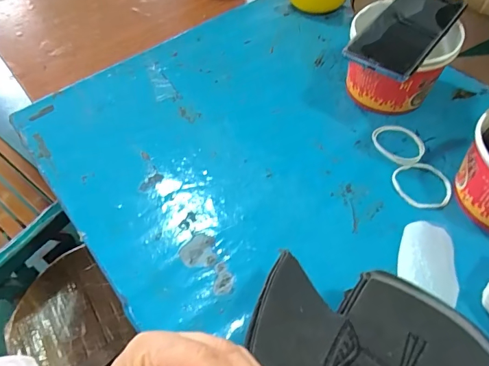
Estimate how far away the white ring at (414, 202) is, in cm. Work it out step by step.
Endpoints: (392, 186), (451, 186)
Real size ≈ 6.2 cm
Size in the image = 451 - 392 = 59 px
Focal length ≈ 400 px
Distance = focal length × real size / size in the image = 400 × 6.2 / 59 = 42.0 cm
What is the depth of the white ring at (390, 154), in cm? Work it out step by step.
Endpoints: (375, 129), (420, 159)
Real size ≈ 6.3 cm
Size in the image = √((420 - 375)² + (159 - 129)²) = 54 px
Distance = focal length × real size / size in the image = 400 × 6.3 / 54 = 46.7 cm
